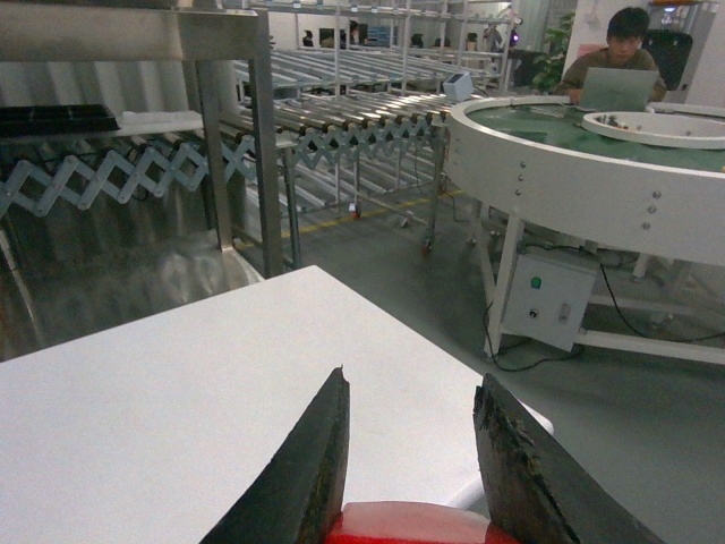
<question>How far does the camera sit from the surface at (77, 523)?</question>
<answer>about 15.5 inches</answer>
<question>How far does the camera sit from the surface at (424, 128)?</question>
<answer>about 90.0 inches</answer>
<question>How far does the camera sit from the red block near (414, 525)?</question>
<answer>about 2.9 inches</answer>
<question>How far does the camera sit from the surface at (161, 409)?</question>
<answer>about 20.4 inches</answer>
